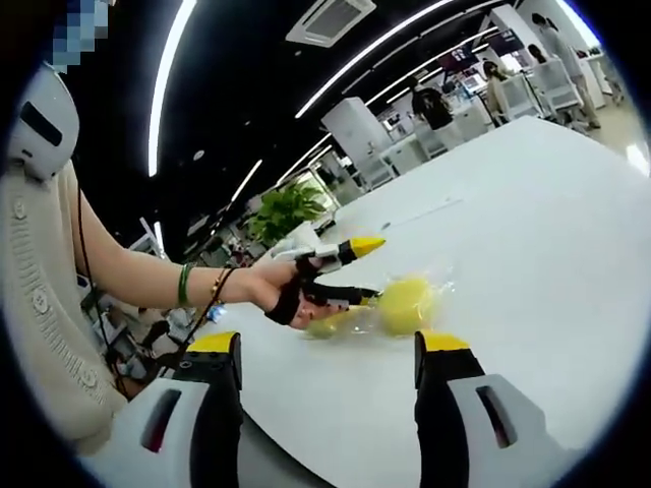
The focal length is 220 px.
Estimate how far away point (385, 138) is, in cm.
526.7
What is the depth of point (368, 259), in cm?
53.0
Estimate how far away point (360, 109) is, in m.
5.151
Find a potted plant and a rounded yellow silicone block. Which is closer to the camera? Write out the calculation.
Potted plant: pixel (292, 205), depth: about 91.7 cm
Rounded yellow silicone block: pixel (408, 305), depth: about 24.8 cm
Depths: 24.8 < 91.7
Closer to the camera: rounded yellow silicone block
